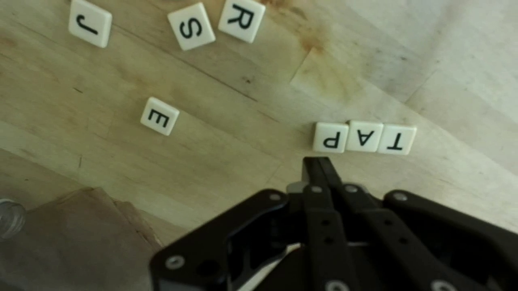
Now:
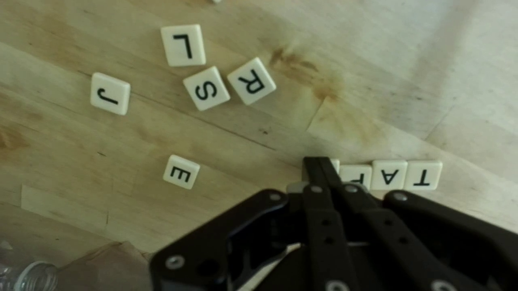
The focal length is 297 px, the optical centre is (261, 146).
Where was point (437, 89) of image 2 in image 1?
[422, 50]
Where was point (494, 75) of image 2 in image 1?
[477, 41]
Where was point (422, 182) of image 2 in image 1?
[395, 146]
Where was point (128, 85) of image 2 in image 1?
[109, 14]
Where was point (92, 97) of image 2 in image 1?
[71, 24]
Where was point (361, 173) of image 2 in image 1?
[338, 132]
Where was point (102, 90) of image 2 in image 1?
[82, 17]
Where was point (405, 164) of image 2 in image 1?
[381, 126]
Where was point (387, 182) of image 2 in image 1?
[361, 143]
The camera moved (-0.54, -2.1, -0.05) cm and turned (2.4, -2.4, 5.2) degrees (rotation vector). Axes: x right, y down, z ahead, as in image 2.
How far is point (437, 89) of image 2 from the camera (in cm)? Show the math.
In image 1: (422, 50)
Lens distortion: small
Without the rotation = (422, 50) rotated by (-2.4, 2.4, -5.2) degrees = (427, 47)
Shift in y = 47 - 89 = -42 px
Pixels from centre = 47 - 146 = -99 px
Depth = (focal length * move down - pixels from centre * move ahead) / shift = (297 * (-2.1) - (-99) * (-0.05)) / (-42) = (-623.7 - 4.95) / (-42) = -628.65 / (-42) = 15.0 cm
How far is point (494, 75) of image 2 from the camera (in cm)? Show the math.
In image 1: (477, 41)
Lens distortion: small
Without the rotation = (477, 41) rotated by (-2.4, 2.4, -5.2) degrees = (483, 32)
Shift in y = 32 - 75 = -43 px
Pixels from centre = 32 - 146 = -114 px
Depth = (focal length * move down - pixels from centre * move ahead) / shift = (297 * (-2.1) - (-114) * (-0.05)) / (-43) = (-623.7 - 5.7) / (-43) = -629.4 / (-43) = 14.6 cm
